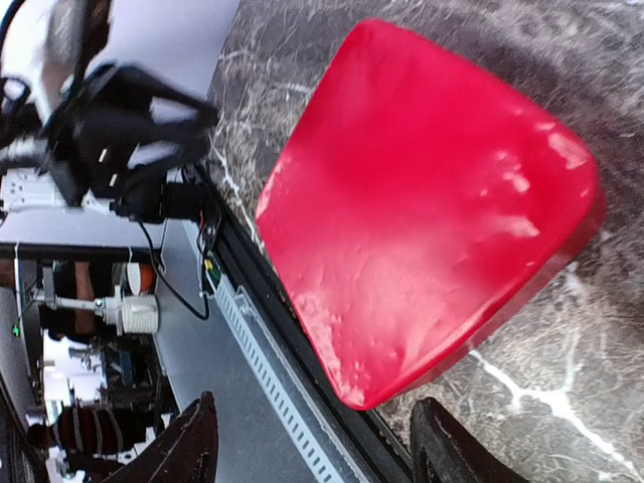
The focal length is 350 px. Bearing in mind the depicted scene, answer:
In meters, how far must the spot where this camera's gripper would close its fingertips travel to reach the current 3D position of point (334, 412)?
0.222

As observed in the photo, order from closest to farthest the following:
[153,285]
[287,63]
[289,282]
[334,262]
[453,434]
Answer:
1. [453,434]
2. [334,262]
3. [289,282]
4. [287,63]
5. [153,285]

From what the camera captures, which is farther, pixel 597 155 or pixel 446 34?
pixel 446 34

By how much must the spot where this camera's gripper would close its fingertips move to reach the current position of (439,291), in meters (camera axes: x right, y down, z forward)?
(0.055, -0.030, 0.050)

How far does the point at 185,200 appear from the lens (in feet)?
1.688

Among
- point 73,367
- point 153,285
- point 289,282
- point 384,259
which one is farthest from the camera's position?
point 73,367

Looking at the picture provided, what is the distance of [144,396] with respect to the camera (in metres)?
2.575

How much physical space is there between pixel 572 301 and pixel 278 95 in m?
0.366

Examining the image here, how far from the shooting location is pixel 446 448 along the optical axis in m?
0.068

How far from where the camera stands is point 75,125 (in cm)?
16.1

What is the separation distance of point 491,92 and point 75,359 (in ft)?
13.230

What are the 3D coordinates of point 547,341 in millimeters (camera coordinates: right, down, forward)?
(130, 55, 155)

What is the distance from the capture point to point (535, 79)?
0.526ft

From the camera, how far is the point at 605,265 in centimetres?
13.2

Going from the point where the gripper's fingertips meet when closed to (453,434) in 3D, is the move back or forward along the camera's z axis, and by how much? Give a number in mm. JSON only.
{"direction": "back", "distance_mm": 25}

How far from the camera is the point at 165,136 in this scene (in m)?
0.183

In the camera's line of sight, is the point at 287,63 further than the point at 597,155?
Yes

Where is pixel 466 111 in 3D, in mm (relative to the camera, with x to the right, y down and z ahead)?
(69, -58, 136)

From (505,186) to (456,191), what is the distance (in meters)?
0.023

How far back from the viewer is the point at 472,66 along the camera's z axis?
135 millimetres

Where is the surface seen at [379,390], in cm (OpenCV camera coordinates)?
(3.5, 7.7, 16.5)

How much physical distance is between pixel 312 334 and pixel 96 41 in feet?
0.740

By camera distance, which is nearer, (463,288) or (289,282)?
(463,288)

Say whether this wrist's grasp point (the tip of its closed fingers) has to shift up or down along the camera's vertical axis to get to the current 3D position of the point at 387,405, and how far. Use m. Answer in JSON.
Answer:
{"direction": "down", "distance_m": 0.074}

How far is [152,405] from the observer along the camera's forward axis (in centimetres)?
245.1

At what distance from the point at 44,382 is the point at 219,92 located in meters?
3.700

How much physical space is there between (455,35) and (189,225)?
0.539 metres
